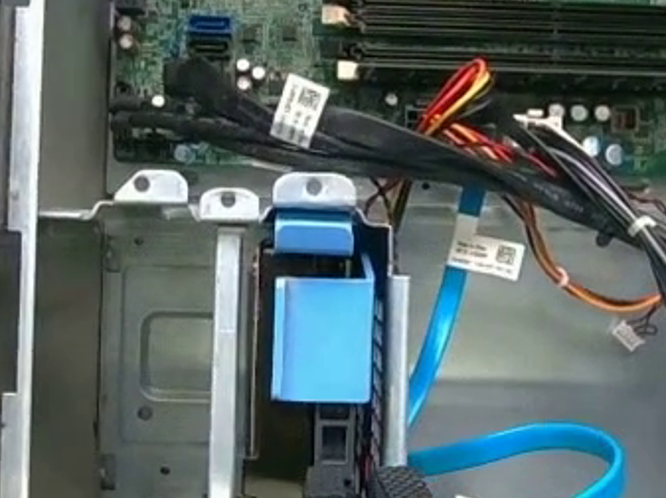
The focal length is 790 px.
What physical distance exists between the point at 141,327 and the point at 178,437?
0.155ft

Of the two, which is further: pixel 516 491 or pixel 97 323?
pixel 516 491

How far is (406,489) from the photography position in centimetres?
15.1

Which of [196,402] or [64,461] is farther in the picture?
[196,402]

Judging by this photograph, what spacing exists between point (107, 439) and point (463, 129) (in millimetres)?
187

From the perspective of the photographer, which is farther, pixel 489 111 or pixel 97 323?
pixel 97 323

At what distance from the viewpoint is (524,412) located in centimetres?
33.0

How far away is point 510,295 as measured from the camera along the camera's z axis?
328 mm

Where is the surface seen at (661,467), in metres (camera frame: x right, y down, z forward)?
(0.136, 0.090, 0.334)

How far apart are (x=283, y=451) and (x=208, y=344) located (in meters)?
0.152

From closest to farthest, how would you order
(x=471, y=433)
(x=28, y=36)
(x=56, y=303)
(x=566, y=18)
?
(x=28, y=36) → (x=56, y=303) → (x=566, y=18) → (x=471, y=433)

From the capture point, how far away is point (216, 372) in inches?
6.67

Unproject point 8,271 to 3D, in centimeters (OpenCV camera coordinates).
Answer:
(-6.3, 0.4, 15.2)

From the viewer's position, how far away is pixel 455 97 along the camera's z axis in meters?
0.246

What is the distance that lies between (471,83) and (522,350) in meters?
0.130

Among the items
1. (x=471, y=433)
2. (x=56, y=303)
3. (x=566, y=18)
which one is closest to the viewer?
(x=56, y=303)

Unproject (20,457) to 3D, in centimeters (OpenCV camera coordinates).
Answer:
(-6.2, 4.1, 15.6)

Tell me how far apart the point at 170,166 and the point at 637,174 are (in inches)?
7.31

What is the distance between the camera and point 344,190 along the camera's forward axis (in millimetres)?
165

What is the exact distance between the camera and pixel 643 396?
1.089 ft

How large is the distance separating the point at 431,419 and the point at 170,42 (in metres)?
0.185

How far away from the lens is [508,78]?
29.2cm

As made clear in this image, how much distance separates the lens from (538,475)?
33.0 cm
